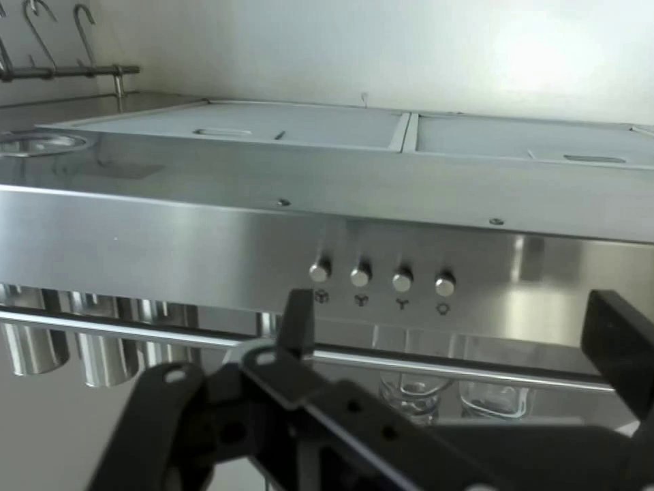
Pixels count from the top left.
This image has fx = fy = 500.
| closest to lens, the rail @ [456, 368] or the button @ [320, 270] | button |
| front-most of the spot at [346, 427], the spot at [571, 166] | spot at [346, 427] |
| estimated depth of the spot at [78, 32] (inches) | 23.6 |
